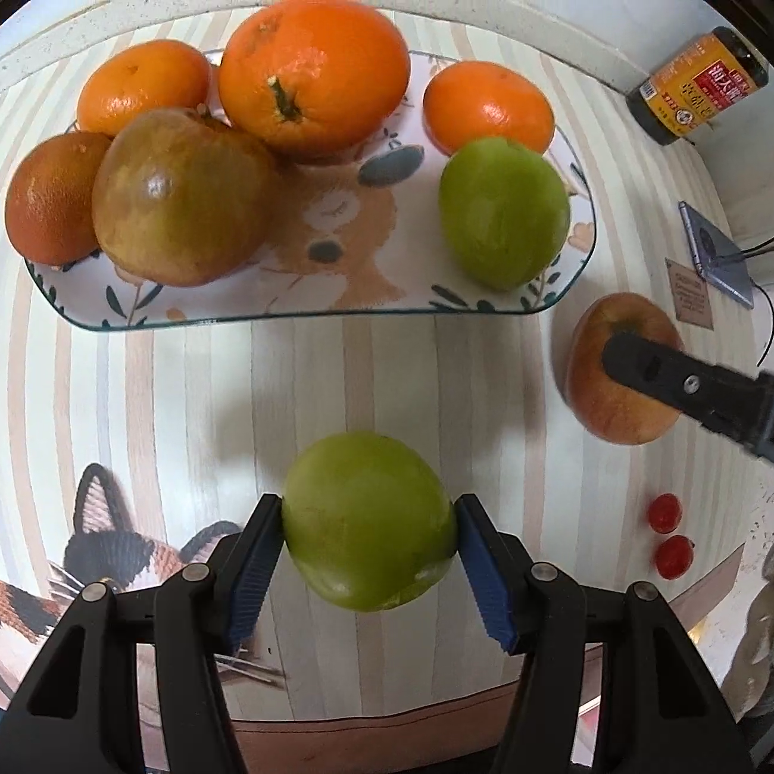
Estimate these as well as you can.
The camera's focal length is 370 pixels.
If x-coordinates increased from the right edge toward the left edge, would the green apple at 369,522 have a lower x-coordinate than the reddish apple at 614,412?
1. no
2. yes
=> 1. no
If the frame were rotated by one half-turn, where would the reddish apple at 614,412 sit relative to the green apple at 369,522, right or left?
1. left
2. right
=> 1. left
